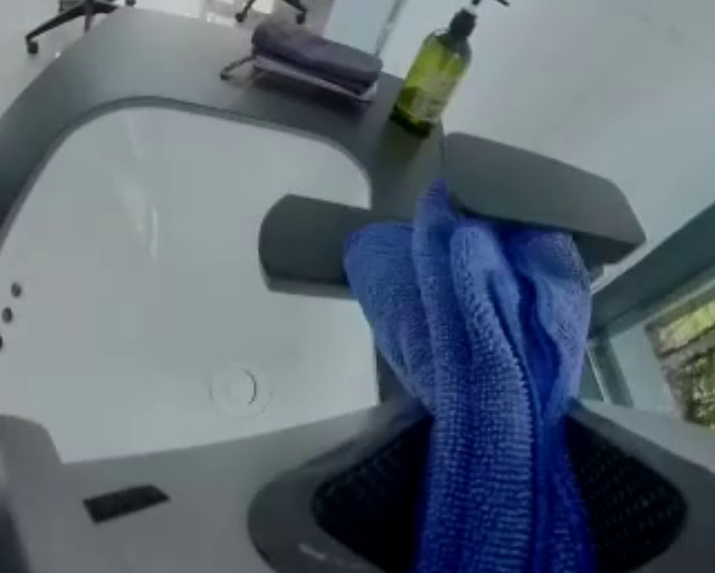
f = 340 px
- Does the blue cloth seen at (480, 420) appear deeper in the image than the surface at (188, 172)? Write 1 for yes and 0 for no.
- 0
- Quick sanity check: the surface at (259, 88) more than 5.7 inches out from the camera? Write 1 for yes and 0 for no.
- 1
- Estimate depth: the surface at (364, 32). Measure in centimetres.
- roughly 150.3 centimetres
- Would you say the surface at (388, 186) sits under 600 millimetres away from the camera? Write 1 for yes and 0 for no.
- 1
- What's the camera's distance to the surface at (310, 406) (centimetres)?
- roughly 27.1 centimetres
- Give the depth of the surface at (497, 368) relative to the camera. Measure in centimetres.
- roughly 9.0 centimetres
